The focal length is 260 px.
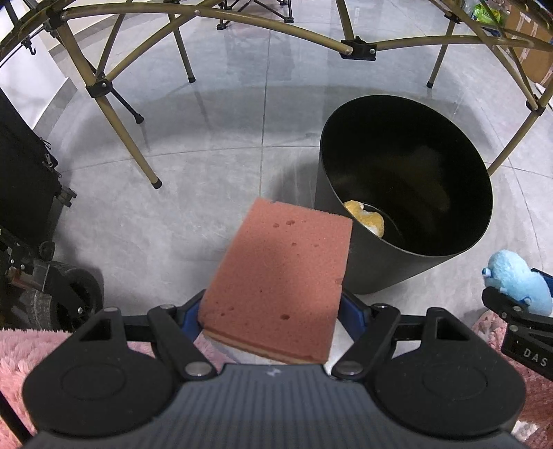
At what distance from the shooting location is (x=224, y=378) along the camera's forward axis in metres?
0.055

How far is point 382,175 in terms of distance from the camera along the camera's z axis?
425 mm

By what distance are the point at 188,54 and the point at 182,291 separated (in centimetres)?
91.0

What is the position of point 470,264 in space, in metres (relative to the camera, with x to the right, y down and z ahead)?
(0.442, 0.077, 0.459)

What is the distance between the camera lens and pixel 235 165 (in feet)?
1.900

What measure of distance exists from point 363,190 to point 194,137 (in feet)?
1.458

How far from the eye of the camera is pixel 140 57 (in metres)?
0.866

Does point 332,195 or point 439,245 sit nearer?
point 332,195

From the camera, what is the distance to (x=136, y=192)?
570 mm

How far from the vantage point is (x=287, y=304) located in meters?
0.123

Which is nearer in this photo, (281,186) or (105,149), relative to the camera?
(281,186)

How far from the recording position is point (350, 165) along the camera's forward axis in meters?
0.400

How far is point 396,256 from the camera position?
0.217m

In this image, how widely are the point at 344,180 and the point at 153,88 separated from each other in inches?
29.66

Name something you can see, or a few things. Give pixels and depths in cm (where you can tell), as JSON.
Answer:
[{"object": "black bin", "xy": [353, 256]}, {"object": "yellow scrap", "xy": [366, 215], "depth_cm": 43.9}, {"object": "pink layered sponge", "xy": [280, 276], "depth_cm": 13.4}, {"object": "black wheeled case", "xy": [27, 193]}]

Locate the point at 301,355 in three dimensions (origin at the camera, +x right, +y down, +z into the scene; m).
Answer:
(0.012, 0.055, 0.105)

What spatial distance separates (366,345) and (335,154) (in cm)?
31.2

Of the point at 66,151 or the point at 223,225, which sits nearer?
the point at 223,225
